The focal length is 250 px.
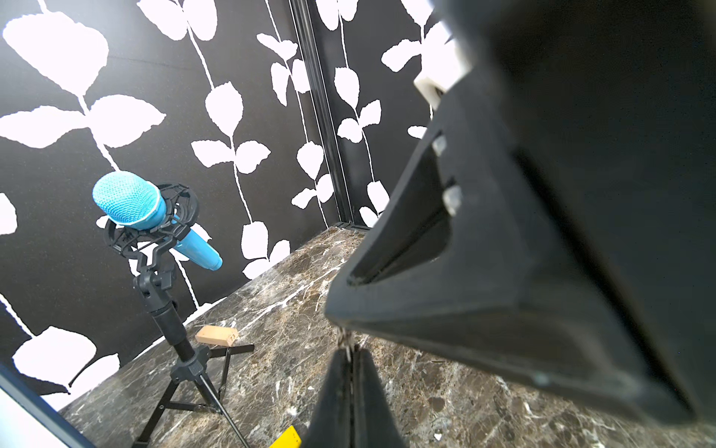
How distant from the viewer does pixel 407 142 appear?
603 millimetres

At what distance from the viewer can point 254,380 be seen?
0.350 metres

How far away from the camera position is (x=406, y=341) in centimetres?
6.4

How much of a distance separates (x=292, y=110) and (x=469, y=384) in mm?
663

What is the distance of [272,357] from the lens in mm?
378

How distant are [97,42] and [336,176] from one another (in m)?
0.554

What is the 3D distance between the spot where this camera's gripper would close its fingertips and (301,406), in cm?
27.3

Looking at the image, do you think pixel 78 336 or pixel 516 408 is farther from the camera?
pixel 78 336

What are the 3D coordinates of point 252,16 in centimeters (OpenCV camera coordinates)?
(-22.8, -43.2, 57.8)

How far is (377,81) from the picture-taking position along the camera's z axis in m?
0.595

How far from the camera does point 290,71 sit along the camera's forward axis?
2.165 feet

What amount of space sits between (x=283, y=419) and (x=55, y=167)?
0.484 meters

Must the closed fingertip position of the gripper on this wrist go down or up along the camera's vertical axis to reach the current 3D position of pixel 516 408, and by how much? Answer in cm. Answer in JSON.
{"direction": "down", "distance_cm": 13.1}

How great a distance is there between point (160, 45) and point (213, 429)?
23.14 inches

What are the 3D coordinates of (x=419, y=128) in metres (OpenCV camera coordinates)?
(0.154, -0.188, 0.571)

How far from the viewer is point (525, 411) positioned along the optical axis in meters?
0.250

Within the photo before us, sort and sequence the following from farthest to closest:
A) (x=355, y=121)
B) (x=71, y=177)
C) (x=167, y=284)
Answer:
(x=355, y=121) > (x=71, y=177) > (x=167, y=284)

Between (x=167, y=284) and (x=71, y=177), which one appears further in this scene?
(x=71, y=177)

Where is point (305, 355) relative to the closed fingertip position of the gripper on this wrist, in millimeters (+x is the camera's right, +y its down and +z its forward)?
(-69, 140, 274)

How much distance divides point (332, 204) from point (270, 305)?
38.7 cm

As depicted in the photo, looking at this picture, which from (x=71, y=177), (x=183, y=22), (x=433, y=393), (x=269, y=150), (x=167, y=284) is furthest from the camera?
(x=269, y=150)

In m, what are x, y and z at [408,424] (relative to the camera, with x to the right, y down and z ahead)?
(0.060, 0.203, 0.263)

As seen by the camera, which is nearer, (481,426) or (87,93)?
(481,426)

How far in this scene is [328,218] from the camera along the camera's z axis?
31.84 inches

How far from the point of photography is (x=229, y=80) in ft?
1.815

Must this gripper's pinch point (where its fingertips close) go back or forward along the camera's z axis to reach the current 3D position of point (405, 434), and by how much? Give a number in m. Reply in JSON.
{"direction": "forward", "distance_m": 0.161}

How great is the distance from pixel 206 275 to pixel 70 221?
231mm
